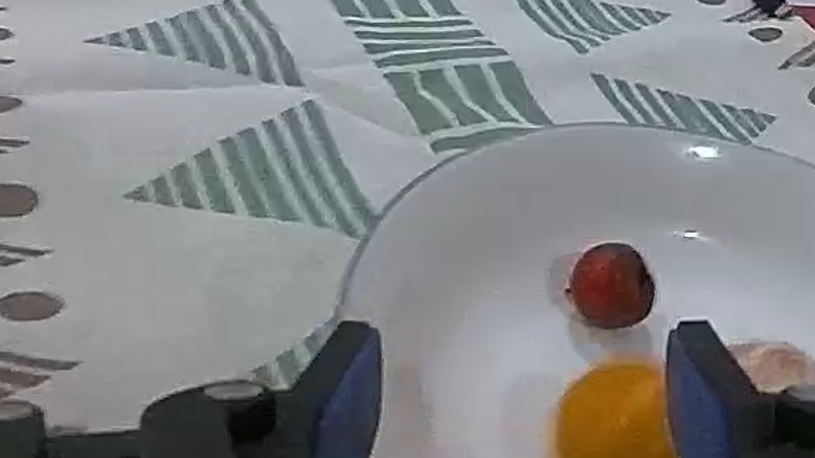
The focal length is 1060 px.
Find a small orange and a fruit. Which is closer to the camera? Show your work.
Small orange: at (615, 457), depth ≈ 23.1 cm
Fruit: at (608, 289), depth ≈ 28.6 cm
Compare the depths: 23.1 < 28.6
Closer to the camera: small orange
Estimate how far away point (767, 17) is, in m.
0.498
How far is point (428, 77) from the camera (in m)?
0.386
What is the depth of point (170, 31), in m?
0.369
